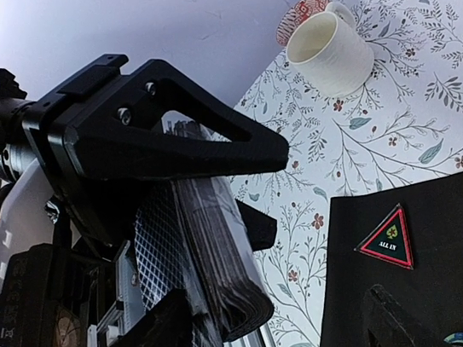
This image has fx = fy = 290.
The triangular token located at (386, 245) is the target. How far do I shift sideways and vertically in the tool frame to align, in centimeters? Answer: right 11.6 cm, then down 11.1 cm
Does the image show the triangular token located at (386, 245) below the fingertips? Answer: no
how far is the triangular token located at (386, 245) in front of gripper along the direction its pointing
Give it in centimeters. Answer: about 14.3 cm
